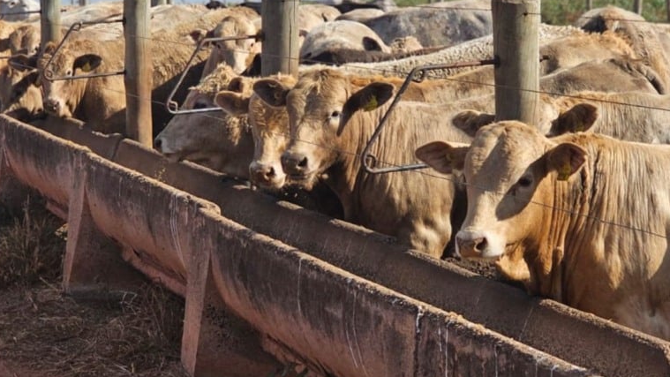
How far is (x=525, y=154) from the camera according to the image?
213 inches

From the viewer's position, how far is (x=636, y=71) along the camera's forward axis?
29.9 feet

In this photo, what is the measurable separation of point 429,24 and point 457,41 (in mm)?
711

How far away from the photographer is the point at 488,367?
4.17 metres

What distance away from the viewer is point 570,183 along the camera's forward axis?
226 inches

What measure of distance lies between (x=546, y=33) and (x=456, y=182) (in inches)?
213

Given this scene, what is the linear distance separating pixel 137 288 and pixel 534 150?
3403 millimetres

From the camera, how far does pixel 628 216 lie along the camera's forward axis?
5721mm

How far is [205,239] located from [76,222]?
6.59 feet

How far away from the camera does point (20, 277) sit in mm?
8527

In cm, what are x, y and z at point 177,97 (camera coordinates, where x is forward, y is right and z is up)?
(1207, -159, 92)

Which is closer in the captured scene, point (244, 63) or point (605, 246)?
point (605, 246)

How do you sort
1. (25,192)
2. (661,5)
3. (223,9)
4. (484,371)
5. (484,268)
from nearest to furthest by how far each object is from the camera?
(484,371) → (484,268) → (25,192) → (223,9) → (661,5)

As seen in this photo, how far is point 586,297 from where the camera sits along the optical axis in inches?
222

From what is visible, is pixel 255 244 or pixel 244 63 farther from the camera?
pixel 244 63

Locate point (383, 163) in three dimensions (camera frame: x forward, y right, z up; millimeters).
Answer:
(7578, 308, 157)

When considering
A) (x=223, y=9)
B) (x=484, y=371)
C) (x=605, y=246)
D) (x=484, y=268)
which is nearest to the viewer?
(x=484, y=371)

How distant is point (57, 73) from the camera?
1150cm

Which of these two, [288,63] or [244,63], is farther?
[244,63]

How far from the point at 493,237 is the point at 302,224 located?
1.93 metres

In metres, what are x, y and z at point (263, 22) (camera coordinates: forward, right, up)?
(8.14, -0.49, 1.13)

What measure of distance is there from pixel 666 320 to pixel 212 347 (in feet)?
7.55

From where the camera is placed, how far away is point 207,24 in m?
13.5
